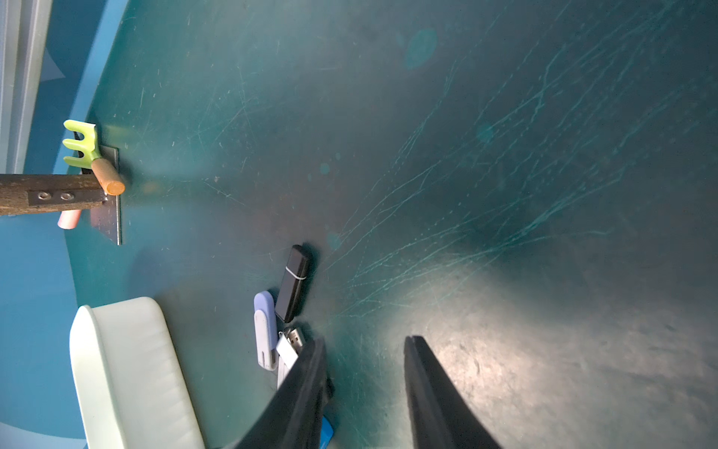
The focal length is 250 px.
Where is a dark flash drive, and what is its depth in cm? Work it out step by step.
Location: (297, 265)
Endpoints: (281, 319), (303, 248)
Apparent span = √((303 - 281)² + (319 - 248)²) = 74 px
True span ≈ 5.7 cm
Distance from the camera = focal length · true span / apparent span = 250 · 5.7 / 74 = 19.3 cm
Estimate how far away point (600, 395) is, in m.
0.104
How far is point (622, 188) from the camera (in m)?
0.097
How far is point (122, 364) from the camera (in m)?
0.273
